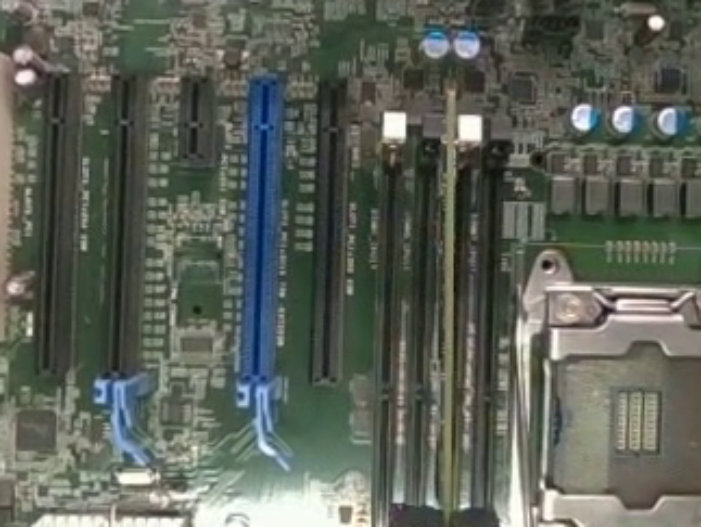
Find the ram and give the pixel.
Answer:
[450, 313]

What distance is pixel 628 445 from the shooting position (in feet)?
0.856

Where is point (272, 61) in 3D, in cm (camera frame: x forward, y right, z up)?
(26.3, -2.4, 6.3)

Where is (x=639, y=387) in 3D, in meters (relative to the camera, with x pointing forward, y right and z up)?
(0.260, 0.089, -0.038)

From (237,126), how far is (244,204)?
2.4 cm

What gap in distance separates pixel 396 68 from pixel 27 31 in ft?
0.375

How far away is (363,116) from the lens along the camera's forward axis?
262mm

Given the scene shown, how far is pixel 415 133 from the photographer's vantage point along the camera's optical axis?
258 millimetres

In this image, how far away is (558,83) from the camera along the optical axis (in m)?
0.260

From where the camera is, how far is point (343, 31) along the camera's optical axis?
26.2 centimetres

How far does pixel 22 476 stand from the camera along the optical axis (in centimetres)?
27.0

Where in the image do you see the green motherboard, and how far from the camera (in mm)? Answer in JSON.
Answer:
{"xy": [665, 31], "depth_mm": 258}

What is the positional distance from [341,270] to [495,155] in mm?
58

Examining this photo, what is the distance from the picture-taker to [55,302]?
0.258m

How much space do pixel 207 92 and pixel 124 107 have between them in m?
0.025

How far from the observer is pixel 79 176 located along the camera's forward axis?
0.872 feet
